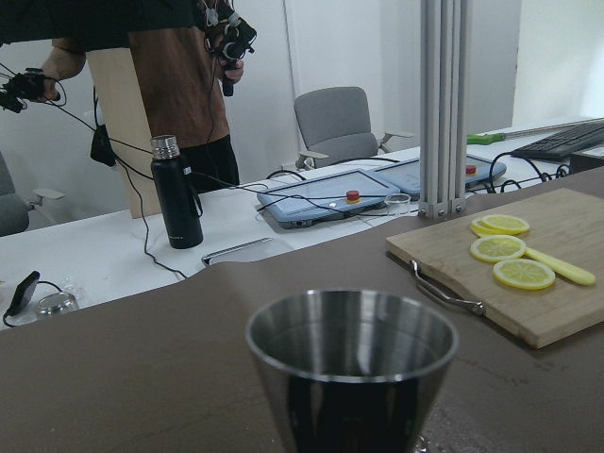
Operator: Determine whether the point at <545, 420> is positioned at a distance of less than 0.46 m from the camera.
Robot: Yes
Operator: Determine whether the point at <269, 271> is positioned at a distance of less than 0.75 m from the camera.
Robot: Yes
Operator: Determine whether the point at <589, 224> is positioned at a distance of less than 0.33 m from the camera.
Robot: No
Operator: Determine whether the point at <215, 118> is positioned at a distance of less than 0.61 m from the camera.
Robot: No
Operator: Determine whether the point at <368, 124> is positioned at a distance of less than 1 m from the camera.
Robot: No
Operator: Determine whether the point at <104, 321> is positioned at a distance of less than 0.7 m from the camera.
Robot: Yes
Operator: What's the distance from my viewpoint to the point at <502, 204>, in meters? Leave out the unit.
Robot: 0.667
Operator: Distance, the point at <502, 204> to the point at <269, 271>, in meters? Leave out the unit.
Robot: 0.373
